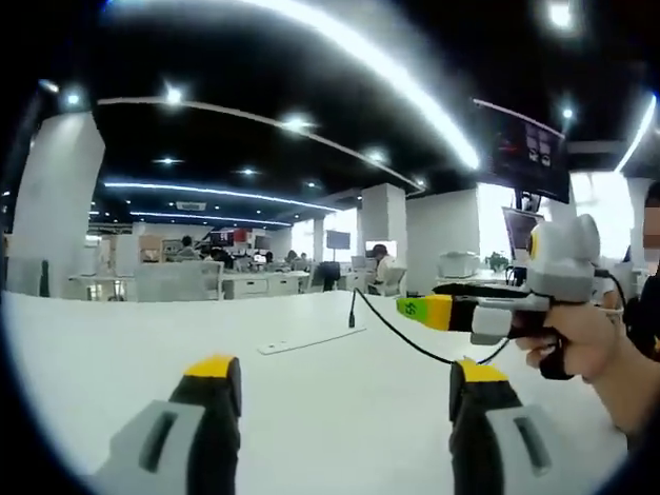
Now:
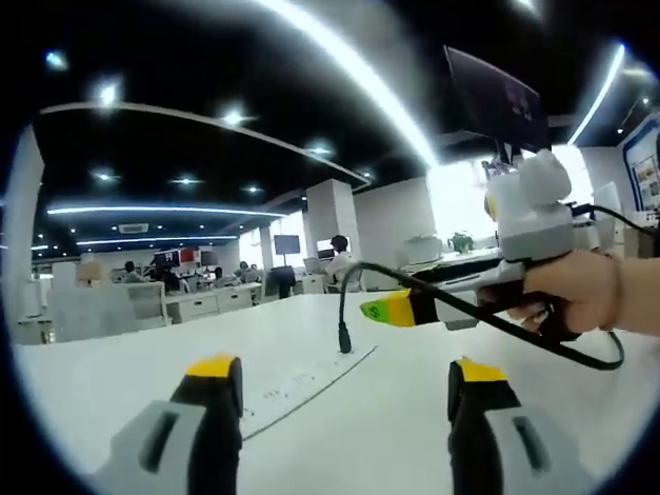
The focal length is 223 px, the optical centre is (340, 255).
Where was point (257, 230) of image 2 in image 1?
[311, 220]
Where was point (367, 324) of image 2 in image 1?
[373, 317]
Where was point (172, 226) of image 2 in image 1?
[228, 208]
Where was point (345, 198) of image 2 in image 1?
[398, 202]
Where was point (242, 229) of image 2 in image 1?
[297, 218]
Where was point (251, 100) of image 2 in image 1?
[313, 106]
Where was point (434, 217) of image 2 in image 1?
[479, 232]
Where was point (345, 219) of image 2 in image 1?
[396, 223]
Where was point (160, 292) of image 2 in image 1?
[218, 270]
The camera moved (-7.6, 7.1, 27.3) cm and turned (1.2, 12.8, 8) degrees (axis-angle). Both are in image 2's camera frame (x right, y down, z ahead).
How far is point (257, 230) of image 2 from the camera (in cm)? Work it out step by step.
In image 1: (311, 220)
Lens distortion: small
Without the rotation = (311, 220) rotated by (-1.2, -12.8, -8) degrees = (254, 231)
Shift in x = 254 - 257 = -3 px, too small to triangulate
Estimated depth ≈ 609.2 cm
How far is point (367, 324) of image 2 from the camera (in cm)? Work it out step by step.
In image 1: (373, 317)
Lens distortion: small
Without the rotation = (373, 317) rotated by (-1.2, -12.8, -8) degrees = (332, 320)
Shift in x = 332 - 367 = -35 px
Pixels from centre = 332 - 340 = -8 px
Depth = (focal length * move right - pixels from centre * move ahead) / shift = (223 * (-7.6) - (-8) * 27.3) / (-35) = (-1694.8 - (-218.4)) / (-35) = -1476.4 / (-35) = 42.2 cm
